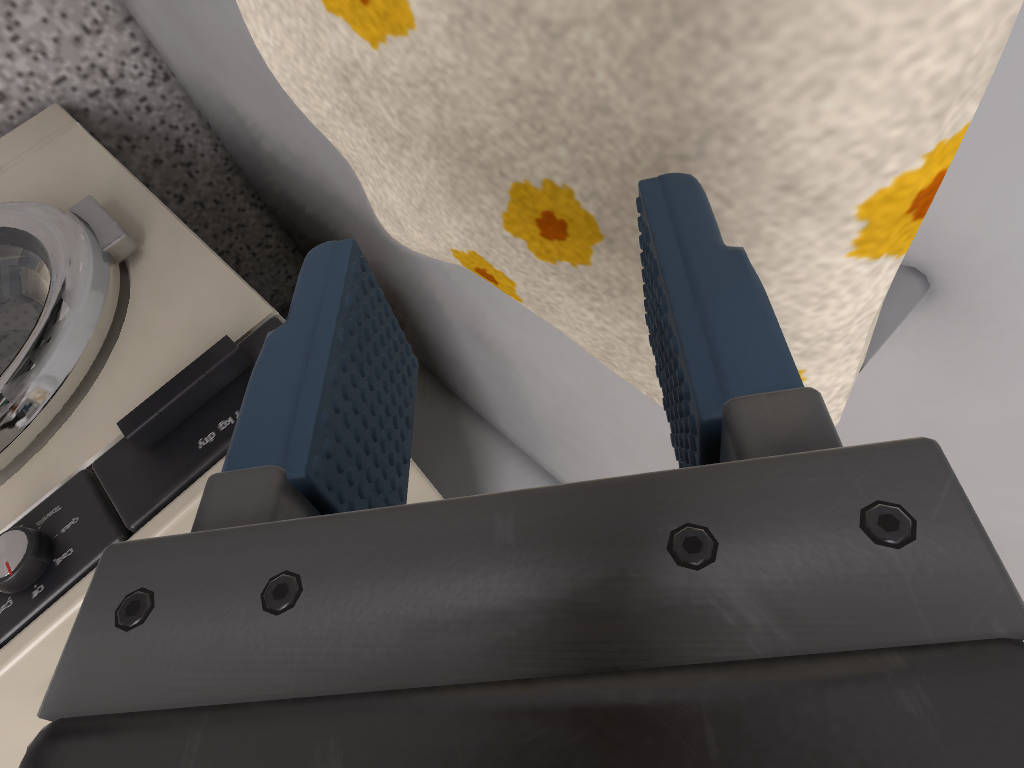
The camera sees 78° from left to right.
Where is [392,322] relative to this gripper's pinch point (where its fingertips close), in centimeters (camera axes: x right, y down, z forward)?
(-2.5, 0.8, 0.3)

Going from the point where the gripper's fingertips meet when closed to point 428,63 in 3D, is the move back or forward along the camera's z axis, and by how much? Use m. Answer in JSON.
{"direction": "forward", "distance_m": 0.023}

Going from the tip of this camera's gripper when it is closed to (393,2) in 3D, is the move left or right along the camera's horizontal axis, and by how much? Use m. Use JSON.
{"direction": "left", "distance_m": 0.027}

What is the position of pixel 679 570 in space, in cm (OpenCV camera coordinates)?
(1.6, 1.8, 6.0)

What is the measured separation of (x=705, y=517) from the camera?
6.3 cm

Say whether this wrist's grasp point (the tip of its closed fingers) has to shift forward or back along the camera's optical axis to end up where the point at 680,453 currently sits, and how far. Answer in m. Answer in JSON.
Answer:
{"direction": "back", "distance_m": 0.025}

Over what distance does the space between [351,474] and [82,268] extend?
72.3 centimetres

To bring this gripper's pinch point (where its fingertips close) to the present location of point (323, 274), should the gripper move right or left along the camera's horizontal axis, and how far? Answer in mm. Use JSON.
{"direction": "left", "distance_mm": 34}

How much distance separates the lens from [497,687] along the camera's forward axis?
57 millimetres

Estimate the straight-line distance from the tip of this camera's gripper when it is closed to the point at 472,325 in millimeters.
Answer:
710

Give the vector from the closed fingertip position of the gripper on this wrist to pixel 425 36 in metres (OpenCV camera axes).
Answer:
(-0.020, -0.059, 0.016)

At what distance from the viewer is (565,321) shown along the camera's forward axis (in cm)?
22.4

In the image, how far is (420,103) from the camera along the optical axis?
167mm

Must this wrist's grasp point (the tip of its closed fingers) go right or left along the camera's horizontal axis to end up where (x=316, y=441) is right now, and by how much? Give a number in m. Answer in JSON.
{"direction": "left", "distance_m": 0.028}

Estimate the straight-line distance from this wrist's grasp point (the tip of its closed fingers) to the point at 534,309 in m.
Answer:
0.104

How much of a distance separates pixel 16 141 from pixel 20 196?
0.164 m

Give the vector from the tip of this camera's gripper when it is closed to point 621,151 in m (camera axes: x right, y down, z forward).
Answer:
(0.025, -0.033, 0.015)

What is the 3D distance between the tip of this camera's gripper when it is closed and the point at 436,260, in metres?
0.642

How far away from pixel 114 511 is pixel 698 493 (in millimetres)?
613

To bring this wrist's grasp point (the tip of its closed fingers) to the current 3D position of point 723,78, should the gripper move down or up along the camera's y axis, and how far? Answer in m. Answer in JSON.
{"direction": "up", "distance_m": 0.036}
